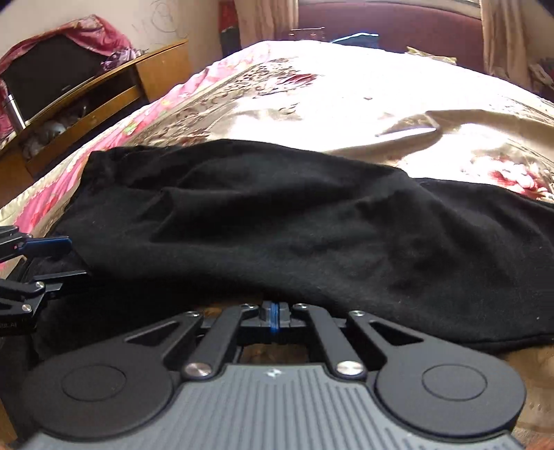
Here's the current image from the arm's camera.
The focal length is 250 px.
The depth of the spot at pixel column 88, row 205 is 10.1 in.
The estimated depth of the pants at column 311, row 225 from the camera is 7.8 in.
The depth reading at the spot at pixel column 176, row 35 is 57.1 in.
